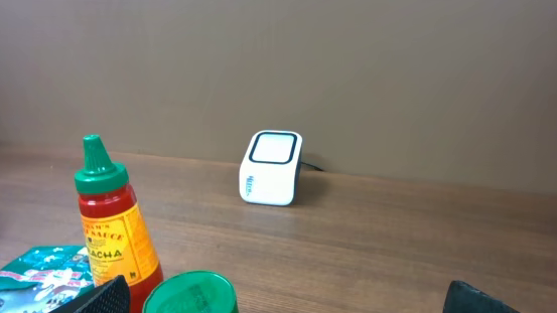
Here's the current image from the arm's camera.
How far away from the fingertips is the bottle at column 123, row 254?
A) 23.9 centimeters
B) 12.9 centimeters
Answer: A
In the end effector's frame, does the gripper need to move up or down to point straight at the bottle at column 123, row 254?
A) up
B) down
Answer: B
